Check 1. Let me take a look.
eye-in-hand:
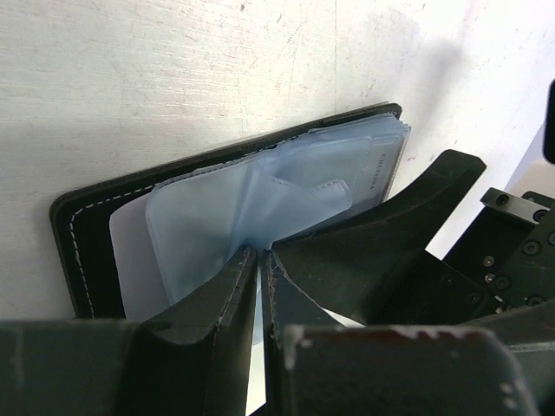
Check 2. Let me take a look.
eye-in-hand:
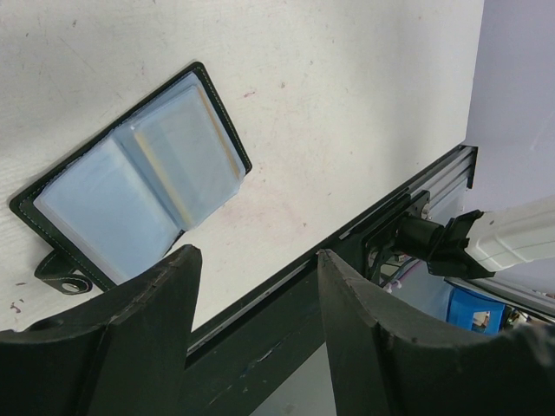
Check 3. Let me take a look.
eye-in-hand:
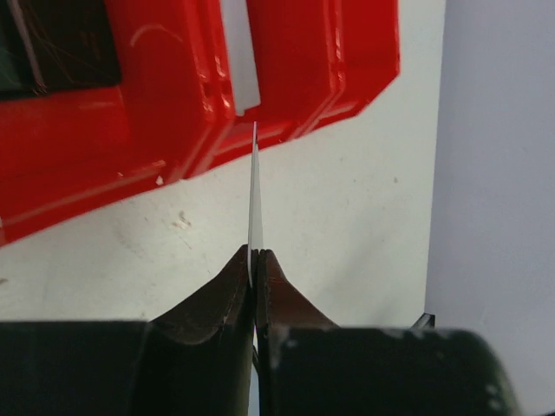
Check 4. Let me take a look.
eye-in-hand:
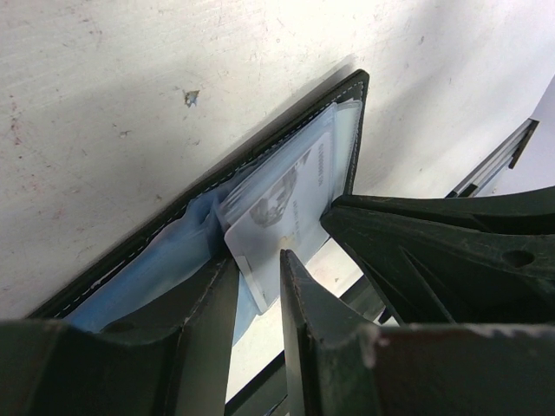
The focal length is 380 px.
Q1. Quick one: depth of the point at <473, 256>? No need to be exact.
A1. 14cm

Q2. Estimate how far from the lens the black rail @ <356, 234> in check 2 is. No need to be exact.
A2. 52cm

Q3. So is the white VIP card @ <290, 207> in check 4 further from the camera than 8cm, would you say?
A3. yes

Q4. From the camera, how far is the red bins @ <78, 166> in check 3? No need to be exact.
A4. 21cm

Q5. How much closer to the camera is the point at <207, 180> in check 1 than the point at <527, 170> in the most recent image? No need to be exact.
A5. 53cm

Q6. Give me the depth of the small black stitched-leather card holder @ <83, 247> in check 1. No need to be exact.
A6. 10cm

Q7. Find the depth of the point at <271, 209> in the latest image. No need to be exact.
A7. 15cm

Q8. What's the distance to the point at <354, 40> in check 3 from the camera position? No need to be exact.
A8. 37cm

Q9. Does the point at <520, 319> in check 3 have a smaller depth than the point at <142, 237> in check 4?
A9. no

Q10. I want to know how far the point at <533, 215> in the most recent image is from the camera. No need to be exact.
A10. 15cm

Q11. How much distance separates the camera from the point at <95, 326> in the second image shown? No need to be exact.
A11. 7cm

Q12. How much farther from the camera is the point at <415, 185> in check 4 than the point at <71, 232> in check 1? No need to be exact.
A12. 21cm

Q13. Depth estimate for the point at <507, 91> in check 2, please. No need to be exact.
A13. 68cm

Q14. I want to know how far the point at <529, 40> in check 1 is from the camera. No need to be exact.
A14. 32cm

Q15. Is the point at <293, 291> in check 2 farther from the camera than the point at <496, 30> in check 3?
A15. no

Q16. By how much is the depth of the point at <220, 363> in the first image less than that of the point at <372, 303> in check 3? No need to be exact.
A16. 52cm

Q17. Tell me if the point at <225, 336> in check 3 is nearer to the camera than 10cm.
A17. yes

